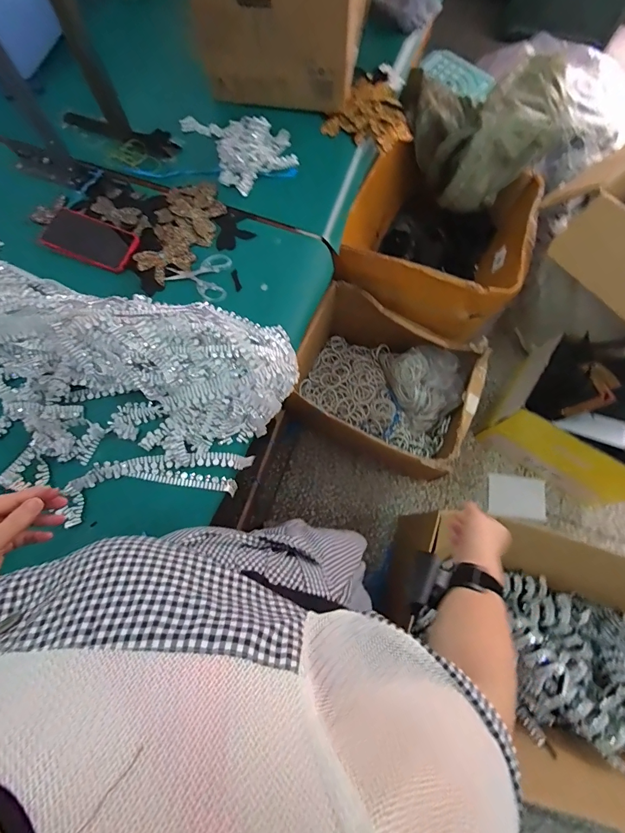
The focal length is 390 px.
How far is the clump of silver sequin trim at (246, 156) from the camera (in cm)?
79.5
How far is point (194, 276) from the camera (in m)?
0.703
